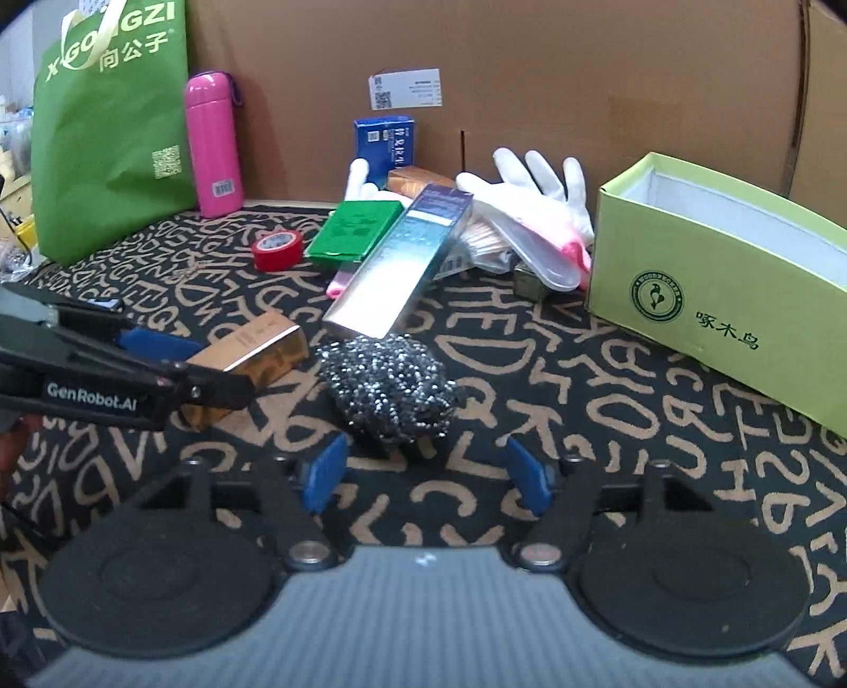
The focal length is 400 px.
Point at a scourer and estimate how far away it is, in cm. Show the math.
Location: (389, 389)
Edges: (379, 338), (400, 443)
Apparent size = √((400 − 379)² + (443 − 338)²) = 107 px
True size ≈ 4.3 cm
Depth = focal length × true size / apparent size = 400 × 4.3 / 107 = 16.1 cm
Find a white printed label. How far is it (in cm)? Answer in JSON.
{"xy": [405, 89], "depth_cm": 34.2}
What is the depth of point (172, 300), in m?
0.289
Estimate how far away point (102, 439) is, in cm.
17.0
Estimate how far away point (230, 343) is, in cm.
19.9
